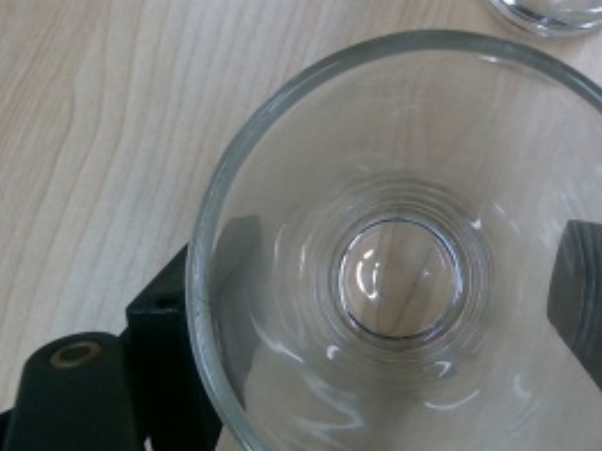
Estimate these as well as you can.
lens-to-surface at <106, 307> distance:
18.0 cm.
d(the surface at <465, 294>, the surface at <106, 307>):
12.2 cm.
the surface at <465, 294> or the surface at <268, 35> farther away:
The surface at <268, 35>.
measured depth of the surface at <88, 358>:
7.0 cm.
point-to-point distance the surface at <92, 108>–the surface at <161, 339>:
13.8 cm.
range offset the surface at <92, 108> behind the surface at <97, 388>:
12.4 cm.
the surface at <161, 339> depth value:
7.5 cm.
d(the surface at <97, 388>, the surface at <88, 358>):
0.7 cm.
